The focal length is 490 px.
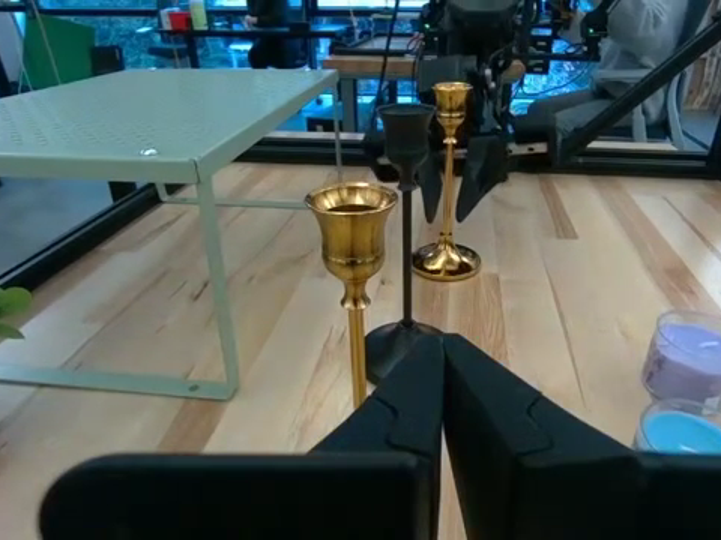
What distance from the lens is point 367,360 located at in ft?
1.10

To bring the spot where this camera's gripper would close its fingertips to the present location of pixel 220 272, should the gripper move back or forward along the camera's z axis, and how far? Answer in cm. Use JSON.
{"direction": "forward", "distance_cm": 18.1}

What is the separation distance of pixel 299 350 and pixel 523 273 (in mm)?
219

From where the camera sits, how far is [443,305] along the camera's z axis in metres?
0.40

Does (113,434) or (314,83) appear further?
(314,83)

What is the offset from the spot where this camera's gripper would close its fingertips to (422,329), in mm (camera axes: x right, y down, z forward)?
(28, 23, 248)

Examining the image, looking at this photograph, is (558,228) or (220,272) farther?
(558,228)

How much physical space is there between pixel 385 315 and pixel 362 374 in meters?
0.18

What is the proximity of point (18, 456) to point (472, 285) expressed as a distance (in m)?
0.34

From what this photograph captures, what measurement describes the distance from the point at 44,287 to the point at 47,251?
4.4 centimetres

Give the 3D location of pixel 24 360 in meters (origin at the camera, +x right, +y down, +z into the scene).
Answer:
(-0.241, 0.066, 0.367)

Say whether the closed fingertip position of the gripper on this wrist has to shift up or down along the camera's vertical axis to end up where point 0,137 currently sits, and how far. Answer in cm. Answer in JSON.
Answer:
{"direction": "up", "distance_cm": 9.9}

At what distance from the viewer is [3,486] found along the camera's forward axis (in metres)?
0.27

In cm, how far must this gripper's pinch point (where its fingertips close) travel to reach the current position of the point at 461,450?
2.8

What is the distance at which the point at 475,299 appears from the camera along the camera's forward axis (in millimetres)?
411

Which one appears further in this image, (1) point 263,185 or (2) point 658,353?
(1) point 263,185

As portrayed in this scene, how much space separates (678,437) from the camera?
228mm

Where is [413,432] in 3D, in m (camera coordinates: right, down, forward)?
(0.007, 0.021, 0.062)

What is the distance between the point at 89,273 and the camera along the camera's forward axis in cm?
47.6

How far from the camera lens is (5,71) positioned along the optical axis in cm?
400.6

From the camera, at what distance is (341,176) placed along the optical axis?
2.270 ft

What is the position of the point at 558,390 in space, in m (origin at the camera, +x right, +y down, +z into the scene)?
(0.131, 0.080, 0.310)

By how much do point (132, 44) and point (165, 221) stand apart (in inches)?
139.83

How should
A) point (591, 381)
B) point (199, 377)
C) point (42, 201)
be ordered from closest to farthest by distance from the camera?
point (591, 381), point (199, 377), point (42, 201)

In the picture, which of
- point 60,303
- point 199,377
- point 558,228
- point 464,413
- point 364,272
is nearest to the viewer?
point 464,413

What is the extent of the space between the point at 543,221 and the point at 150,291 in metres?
0.41

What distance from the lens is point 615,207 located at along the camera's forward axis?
567 mm
